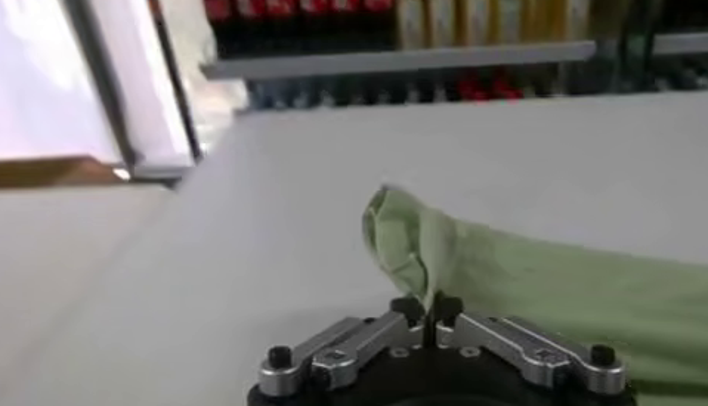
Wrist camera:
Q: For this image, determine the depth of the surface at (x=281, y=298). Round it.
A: Approximately 13 inches.
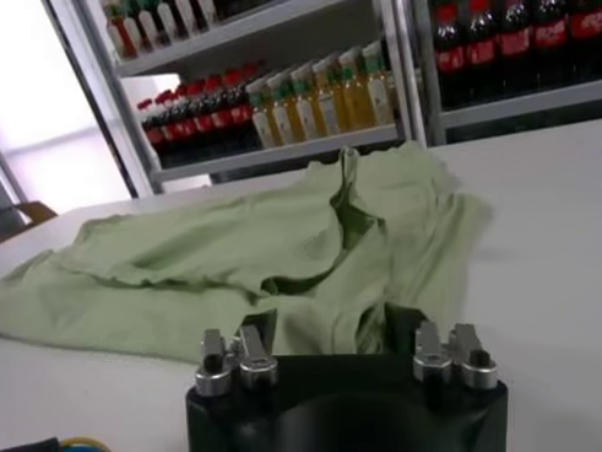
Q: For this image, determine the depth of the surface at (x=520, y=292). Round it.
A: Approximately 9 inches.
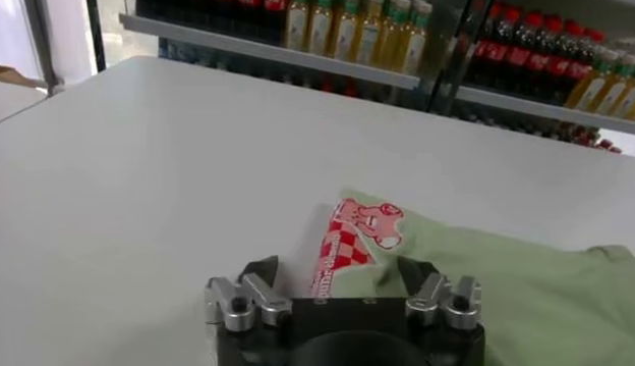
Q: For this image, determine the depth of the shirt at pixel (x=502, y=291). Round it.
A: Approximately 10 inches.
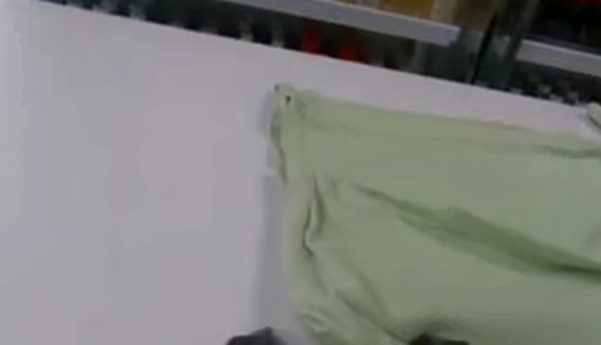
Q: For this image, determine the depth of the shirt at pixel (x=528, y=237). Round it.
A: Approximately 13 inches.
